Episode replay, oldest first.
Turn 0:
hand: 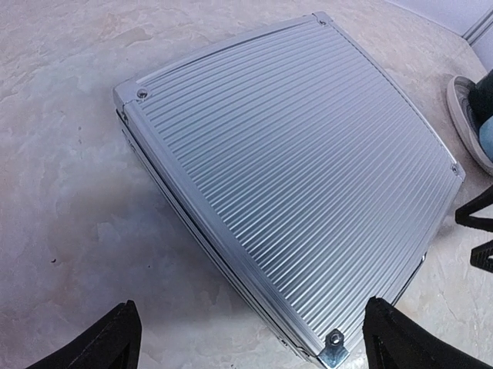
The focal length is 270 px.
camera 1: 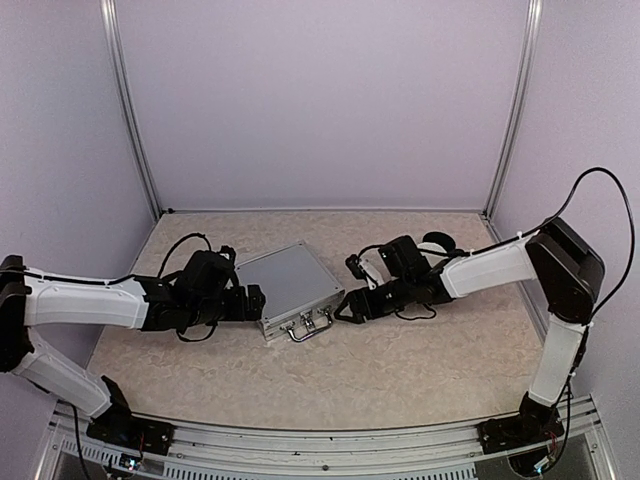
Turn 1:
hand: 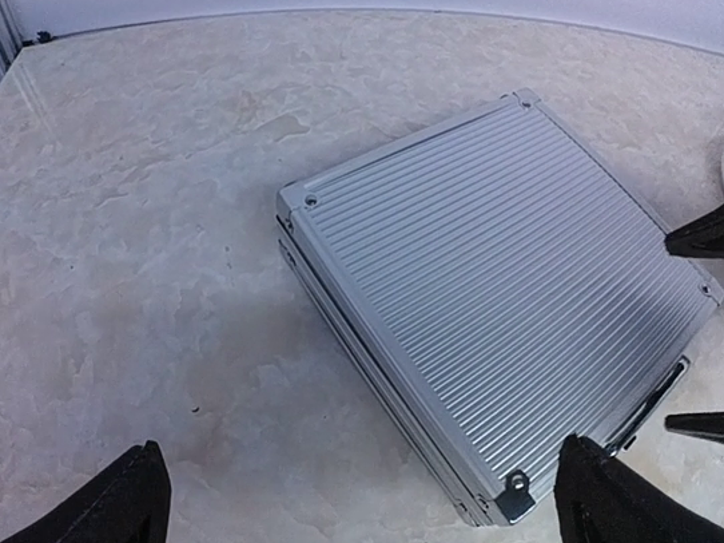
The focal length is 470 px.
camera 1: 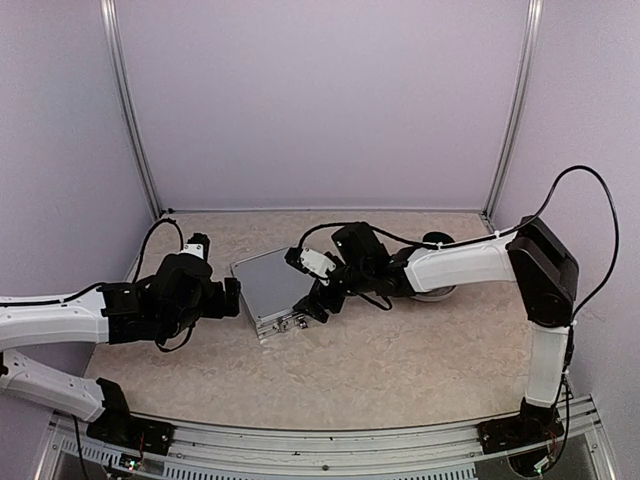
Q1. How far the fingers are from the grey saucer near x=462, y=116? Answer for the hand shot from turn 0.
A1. Around 38 centimetres

